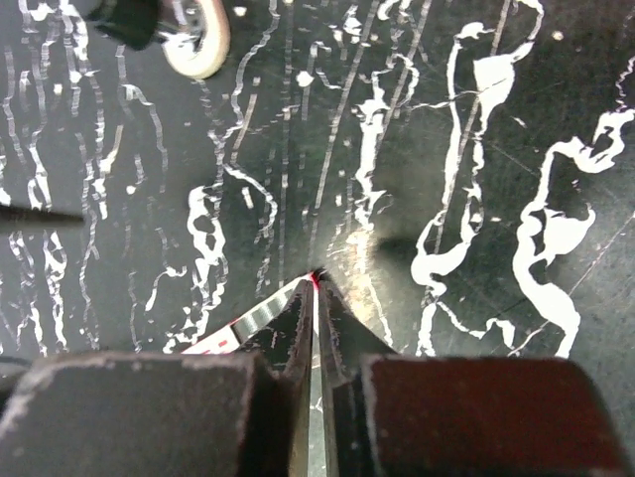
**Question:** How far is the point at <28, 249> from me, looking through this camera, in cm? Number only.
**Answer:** 31.2

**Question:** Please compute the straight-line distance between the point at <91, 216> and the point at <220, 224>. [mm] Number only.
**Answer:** 115

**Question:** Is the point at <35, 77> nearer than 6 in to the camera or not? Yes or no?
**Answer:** no

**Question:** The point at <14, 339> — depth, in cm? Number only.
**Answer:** 35.2

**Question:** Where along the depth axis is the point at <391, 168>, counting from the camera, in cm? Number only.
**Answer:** 16.6

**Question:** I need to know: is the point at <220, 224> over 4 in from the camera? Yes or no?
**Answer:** yes

